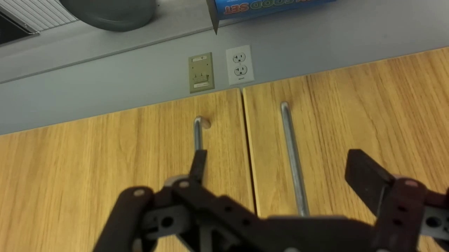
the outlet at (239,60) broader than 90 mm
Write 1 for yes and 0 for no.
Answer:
0
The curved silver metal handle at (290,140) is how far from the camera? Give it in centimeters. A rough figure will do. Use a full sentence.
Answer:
The estimated depth of the curved silver metal handle at (290,140) from the camera is 20 cm.
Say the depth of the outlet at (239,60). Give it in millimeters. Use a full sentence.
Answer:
The estimated depth of the outlet at (239,60) from the camera is 680 mm.
